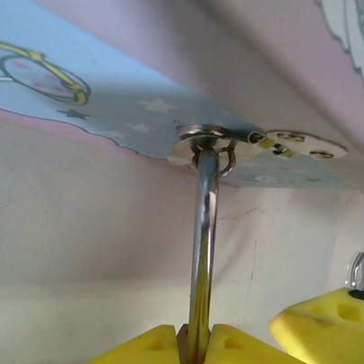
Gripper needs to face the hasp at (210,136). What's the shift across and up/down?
0.3 cm right and 5.6 cm up.
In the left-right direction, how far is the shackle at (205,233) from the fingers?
It comes to 0.2 cm right.
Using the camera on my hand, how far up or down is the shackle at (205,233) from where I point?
It's 3.9 cm up.
